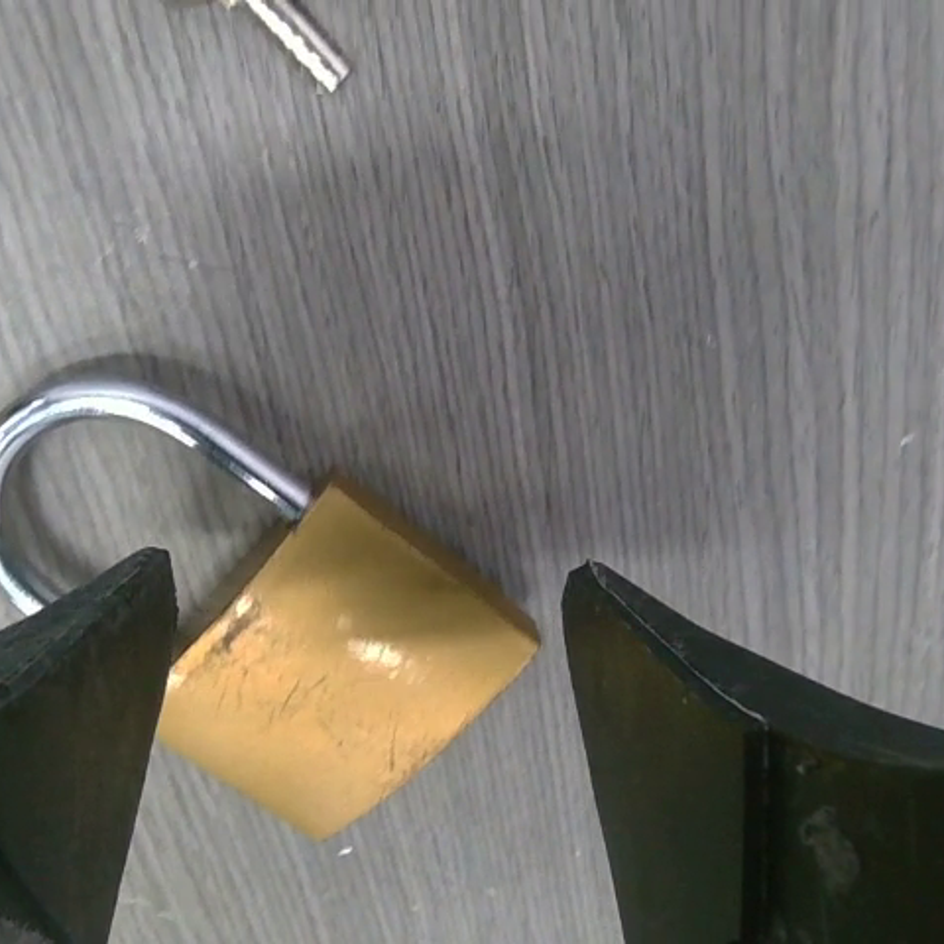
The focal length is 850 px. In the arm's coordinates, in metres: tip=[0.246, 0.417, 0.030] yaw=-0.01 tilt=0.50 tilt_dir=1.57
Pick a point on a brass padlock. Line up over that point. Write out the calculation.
Brass padlock: at (364, 644)
Where the gripper would land: (366, 570)
Error right in the image ≈ -0.001 m
Error up in the image ≈ -0.013 m
Image right, in the arm's axes = (cos(yaw), sin(yaw)) = (cos(-0.01), sin(-0.01)) = (1.000, -0.010)
Image up, in the arm's axes = (-sin(yaw), cos(yaw)) = (0.010, 1.000)
Move = error right × image right + error up × image up = -0.001 × (1.000, -0.010) + (-0.013) × (0.010, 1.000) = (-0.001, -0.013) m
New position = tip + move = (0.246, 0.417) + (-0.001, -0.013) = (0.245, 0.404) m
Distance to move = √((-0.001)² + (-0.013)²) = 0.013 m
Lined up to begin with (within 0.02 m)? 0.013 < 0.02, so yes
